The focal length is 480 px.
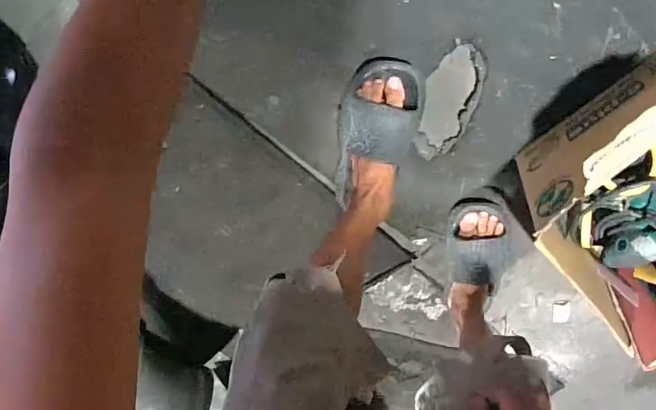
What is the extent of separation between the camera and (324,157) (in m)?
0.766

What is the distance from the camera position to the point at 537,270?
0.843m

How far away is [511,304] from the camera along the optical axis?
91.8 cm

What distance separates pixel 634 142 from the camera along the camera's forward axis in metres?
0.475

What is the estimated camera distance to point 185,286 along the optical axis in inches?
41.22

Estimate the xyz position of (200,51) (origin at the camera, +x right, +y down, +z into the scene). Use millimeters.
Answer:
(-199, -238, 703)

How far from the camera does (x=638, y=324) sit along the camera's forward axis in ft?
2.048

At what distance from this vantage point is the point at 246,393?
1.225ft

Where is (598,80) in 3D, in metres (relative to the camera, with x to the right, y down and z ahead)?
(0.410, -0.191, 0.630)

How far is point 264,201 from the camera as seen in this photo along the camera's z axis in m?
0.867

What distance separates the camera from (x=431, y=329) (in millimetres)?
1004
